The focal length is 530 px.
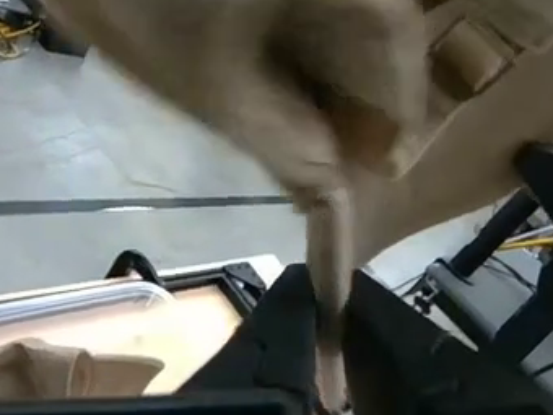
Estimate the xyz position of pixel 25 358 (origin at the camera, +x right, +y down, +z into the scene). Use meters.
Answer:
(-0.212, 0.128, 0.448)

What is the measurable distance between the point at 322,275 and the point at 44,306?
519mm

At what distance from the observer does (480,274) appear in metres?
1.17

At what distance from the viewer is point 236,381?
0.06 metres

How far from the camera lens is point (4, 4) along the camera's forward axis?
2.73m

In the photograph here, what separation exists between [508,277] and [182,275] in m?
0.79

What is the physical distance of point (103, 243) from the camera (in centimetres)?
205.3

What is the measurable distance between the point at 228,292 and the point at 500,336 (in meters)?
0.43

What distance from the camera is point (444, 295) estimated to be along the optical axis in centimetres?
106.4

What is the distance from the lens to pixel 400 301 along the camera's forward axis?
0.289 feet

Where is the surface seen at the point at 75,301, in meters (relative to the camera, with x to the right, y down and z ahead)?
(-0.217, 0.102, 0.573)

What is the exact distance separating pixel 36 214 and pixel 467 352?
2.11m

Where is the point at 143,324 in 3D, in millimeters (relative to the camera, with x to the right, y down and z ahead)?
(-161, 142, 645)

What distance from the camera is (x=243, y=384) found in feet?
0.20

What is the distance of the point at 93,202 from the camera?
2.21 metres

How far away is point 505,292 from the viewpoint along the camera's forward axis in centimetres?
115.0
